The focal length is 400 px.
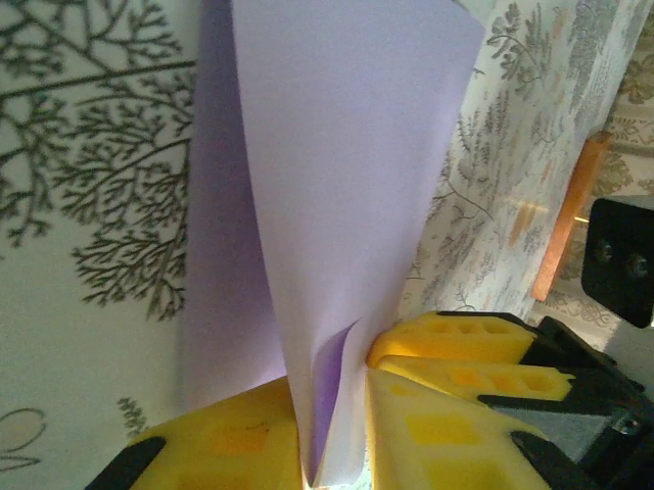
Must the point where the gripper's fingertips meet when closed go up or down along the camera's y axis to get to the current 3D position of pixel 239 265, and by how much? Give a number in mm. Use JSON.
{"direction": "up", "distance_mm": 30}

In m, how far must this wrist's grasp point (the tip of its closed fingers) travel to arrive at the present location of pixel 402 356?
0.052

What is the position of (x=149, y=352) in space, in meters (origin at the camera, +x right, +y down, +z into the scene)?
(-0.033, 0.020, 0.072)

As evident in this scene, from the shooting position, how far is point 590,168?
0.461 m

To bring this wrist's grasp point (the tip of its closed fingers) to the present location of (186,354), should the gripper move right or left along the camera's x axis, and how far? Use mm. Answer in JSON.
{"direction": "left", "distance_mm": 31}

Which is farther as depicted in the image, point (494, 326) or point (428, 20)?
point (494, 326)

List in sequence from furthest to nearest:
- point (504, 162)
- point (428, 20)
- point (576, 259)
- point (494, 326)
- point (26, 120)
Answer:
point (576, 259)
point (504, 162)
point (494, 326)
point (428, 20)
point (26, 120)

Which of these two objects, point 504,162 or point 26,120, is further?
point 504,162

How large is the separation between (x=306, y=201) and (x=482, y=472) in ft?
0.206

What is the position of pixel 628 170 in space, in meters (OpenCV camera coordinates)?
(0.442, -0.111, 0.583)

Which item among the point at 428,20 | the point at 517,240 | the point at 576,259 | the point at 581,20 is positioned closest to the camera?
the point at 428,20

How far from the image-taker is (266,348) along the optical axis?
10.0 centimetres

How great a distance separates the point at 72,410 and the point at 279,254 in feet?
0.156

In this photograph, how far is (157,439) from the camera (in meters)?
0.063

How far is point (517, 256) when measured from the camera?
1.156ft

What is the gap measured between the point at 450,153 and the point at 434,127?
2.2 cm

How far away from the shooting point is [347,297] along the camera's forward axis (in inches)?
4.88

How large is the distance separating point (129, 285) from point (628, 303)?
0.163m

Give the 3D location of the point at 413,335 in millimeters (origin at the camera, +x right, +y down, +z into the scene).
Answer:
(32, 35, 154)

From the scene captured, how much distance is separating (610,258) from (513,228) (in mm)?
148

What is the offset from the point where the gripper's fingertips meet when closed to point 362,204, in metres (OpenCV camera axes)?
(0.007, -0.046, 0.019)

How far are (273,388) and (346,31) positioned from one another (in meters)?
0.076

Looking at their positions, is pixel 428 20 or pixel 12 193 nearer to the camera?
pixel 12 193

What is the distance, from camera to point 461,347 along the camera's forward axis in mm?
153

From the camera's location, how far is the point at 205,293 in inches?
3.09

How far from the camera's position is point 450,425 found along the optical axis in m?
0.071

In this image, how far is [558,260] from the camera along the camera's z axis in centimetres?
50.3
